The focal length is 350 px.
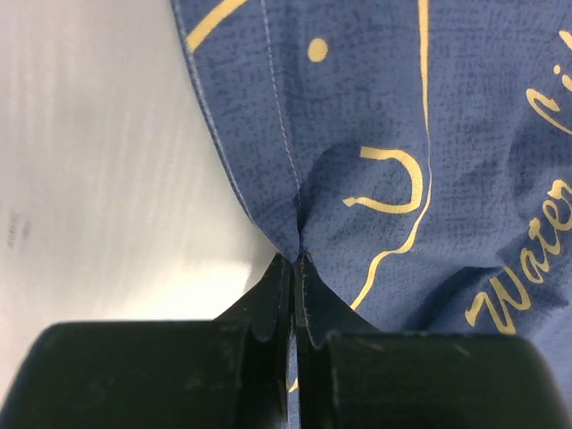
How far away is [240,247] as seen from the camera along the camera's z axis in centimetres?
13.4

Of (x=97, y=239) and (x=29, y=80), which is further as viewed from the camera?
(x=97, y=239)

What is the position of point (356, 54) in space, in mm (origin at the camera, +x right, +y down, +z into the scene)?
(21, -51, 110)

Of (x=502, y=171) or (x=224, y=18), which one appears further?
(x=502, y=171)

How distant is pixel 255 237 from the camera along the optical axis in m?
0.134

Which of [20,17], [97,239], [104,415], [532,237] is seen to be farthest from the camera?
[532,237]

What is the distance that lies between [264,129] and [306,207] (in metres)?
0.033

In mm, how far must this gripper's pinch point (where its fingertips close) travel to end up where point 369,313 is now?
49

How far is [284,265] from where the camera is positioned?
123 millimetres

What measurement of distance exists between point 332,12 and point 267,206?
65 mm

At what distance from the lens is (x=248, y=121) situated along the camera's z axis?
113 millimetres

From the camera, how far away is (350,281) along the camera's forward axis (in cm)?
15.1

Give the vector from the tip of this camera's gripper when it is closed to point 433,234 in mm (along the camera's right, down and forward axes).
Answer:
(60, -11, 1)

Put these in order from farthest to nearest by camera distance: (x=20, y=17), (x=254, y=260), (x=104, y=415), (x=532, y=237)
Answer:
(x=532, y=237), (x=254, y=260), (x=20, y=17), (x=104, y=415)

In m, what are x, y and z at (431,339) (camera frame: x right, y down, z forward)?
(0.013, 0.012, 0.033)

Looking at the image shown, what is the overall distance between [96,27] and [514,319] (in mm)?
215

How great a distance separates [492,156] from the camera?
5.53 inches

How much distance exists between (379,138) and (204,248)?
0.075m

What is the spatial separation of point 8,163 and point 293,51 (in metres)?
0.090

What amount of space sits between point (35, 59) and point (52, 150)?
0.96 inches

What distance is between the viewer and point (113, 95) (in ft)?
0.323

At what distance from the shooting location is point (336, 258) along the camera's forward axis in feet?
0.466

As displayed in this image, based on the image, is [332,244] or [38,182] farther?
[332,244]

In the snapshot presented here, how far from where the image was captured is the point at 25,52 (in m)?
0.088

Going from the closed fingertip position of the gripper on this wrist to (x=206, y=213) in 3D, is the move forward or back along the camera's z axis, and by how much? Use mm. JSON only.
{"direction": "back", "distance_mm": 26}

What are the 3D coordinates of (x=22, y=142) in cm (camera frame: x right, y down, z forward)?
(-7.6, -2.1, 9.8)

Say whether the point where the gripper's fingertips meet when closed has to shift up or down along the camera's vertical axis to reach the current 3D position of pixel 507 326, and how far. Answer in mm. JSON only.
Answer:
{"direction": "down", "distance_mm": 39}
